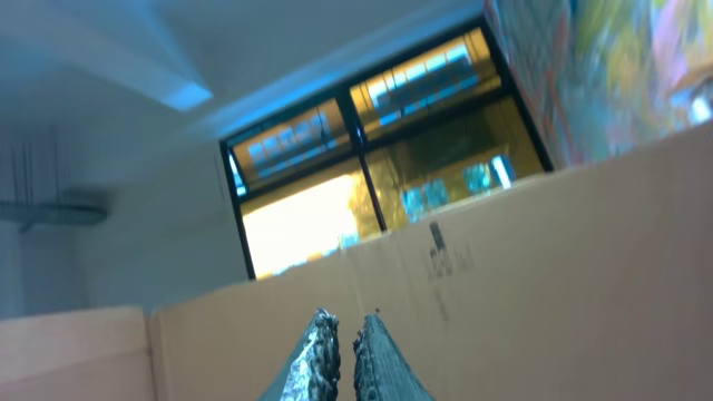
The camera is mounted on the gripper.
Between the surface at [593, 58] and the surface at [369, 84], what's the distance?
Close to 216 cm.
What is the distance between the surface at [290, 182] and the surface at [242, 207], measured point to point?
It's about 61 cm.
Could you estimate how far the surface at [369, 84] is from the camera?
326 cm, roughly.
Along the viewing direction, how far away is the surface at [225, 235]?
351 cm.
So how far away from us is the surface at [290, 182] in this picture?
Approximately 351 cm.
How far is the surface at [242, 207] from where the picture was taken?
I'd estimate 369 cm.
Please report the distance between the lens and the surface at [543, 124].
224 cm, roughly.
